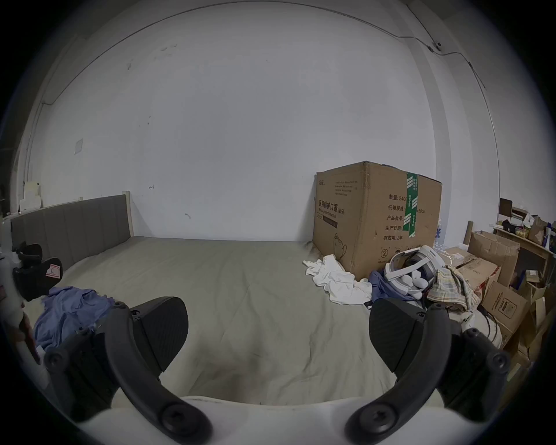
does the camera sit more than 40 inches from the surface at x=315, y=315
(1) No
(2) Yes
(1)
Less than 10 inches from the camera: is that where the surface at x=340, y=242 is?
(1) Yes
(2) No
(2)
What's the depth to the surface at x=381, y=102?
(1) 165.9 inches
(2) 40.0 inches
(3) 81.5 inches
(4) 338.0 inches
(2)
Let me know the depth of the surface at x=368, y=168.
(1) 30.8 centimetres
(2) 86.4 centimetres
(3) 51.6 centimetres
(3)
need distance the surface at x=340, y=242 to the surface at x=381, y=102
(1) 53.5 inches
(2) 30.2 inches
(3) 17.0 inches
(1)
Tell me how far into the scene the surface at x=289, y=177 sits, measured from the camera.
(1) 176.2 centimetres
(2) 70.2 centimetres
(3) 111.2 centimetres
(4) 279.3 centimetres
(3)
